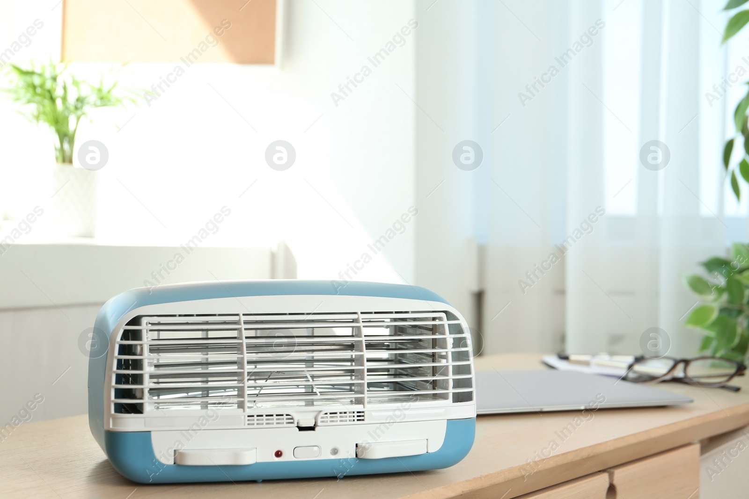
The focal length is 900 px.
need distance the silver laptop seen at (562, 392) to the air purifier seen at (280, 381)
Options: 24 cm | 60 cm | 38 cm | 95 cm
38 cm
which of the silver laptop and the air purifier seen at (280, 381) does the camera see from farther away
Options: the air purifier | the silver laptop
the silver laptop
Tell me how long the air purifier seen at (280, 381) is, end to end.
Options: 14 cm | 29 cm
29 cm
